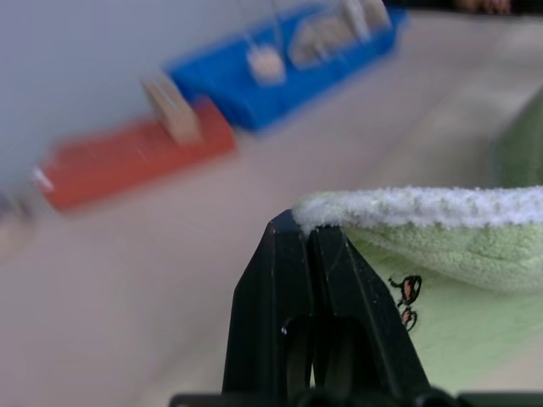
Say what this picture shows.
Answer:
A black gripper is pinching the white edge of a light green cloth, with blurry red and blue objects on a pale surface behind it.
How far is the towel near (442, 236) from me, looking through this camera?
Answer:
about 0.082 m
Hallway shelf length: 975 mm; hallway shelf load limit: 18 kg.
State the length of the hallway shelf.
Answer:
The hallway shelf is 975 mm long.
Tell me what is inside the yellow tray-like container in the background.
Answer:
The container is blue, not yellow; it holds blurry beige items.
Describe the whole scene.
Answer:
A black gripper holds the white edge of a light green cloth that has a small dark and orange print on it. Behind it, out of focus, a red object and a blue tray-like container with some items in it rest on a pale surface.
